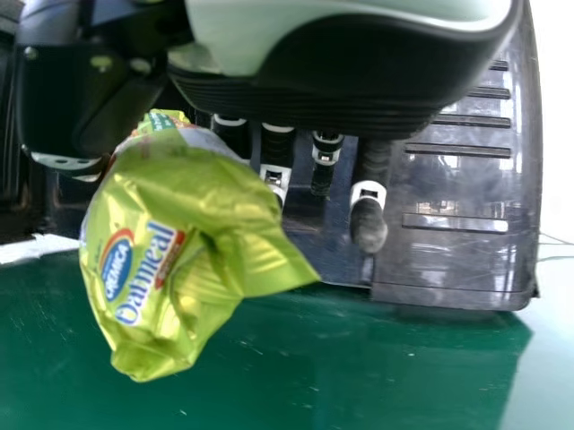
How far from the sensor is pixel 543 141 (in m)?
0.170

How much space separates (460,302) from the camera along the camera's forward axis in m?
0.182

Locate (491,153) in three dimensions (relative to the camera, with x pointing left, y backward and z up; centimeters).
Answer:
(-11.5, -17.6, 2.4)

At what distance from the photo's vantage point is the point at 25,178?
26.2 cm

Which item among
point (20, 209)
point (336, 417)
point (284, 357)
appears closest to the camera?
point (336, 417)

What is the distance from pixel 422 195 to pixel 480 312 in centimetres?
9.6

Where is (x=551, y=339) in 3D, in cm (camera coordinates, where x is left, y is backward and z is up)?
(-14.9, -14.6, -8.7)

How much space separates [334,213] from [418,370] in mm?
125

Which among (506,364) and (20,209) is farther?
(20,209)

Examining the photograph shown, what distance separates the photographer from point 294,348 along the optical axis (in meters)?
0.154

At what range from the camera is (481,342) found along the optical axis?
156mm

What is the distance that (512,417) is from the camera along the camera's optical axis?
0.299 ft

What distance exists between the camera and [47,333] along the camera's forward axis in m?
0.127

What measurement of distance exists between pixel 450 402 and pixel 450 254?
96mm

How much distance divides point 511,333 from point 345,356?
10.8 cm

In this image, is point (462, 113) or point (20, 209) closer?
point (462, 113)

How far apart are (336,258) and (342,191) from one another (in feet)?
0.159

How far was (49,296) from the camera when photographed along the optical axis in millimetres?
170

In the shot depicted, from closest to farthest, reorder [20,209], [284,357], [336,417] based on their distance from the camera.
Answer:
[336,417], [284,357], [20,209]

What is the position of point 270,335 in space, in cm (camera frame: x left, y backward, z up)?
(1.6, -16.8, -7.7)

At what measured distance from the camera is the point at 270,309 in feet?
0.673

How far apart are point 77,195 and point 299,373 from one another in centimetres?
29.2
